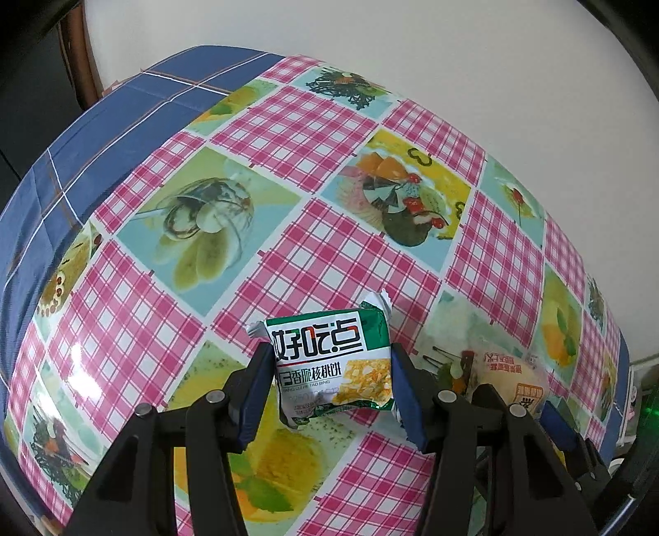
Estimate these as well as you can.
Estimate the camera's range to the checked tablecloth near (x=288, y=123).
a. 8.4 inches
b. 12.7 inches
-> a.
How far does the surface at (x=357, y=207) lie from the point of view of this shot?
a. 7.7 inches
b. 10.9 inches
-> a.
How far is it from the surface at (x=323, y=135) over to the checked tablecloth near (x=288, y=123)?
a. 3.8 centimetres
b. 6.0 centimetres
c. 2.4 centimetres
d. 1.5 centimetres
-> a.
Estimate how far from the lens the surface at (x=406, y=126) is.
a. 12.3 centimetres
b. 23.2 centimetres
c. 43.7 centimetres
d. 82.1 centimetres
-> b.
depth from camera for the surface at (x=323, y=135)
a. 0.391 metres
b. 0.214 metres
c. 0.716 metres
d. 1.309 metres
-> b.
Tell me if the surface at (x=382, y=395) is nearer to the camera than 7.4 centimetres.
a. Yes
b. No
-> b.
